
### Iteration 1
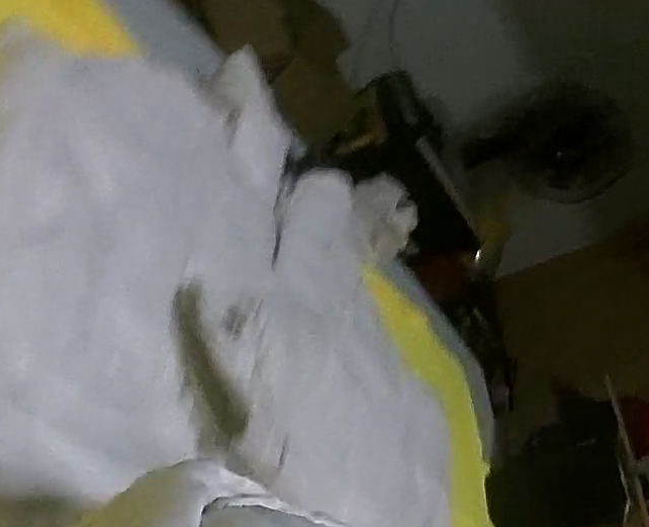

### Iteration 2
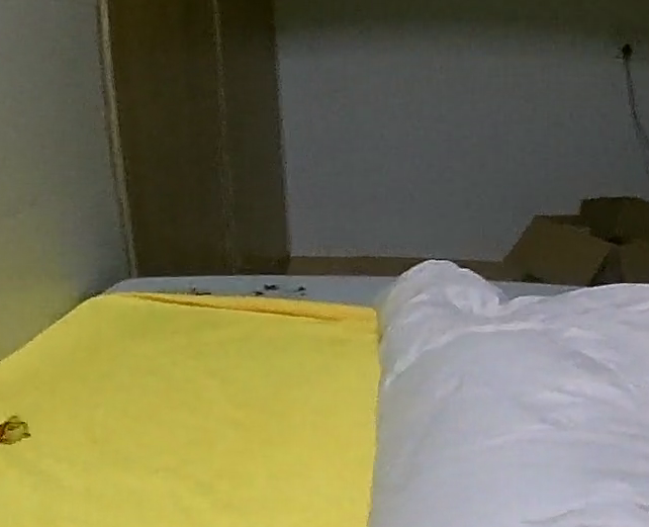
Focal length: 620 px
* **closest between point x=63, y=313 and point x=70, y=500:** point x=70, y=500
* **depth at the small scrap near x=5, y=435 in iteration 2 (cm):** 50
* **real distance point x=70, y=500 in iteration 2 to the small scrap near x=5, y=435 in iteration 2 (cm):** 13
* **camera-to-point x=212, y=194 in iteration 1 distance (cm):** 48
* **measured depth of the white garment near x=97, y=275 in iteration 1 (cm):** 31
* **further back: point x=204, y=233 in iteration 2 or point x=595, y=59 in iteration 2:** point x=595, y=59 in iteration 2
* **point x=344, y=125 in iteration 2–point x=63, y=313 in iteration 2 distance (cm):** 140
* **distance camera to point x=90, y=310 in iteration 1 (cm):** 30
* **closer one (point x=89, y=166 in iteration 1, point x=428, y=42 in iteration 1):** point x=89, y=166 in iteration 1
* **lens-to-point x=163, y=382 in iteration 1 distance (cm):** 32
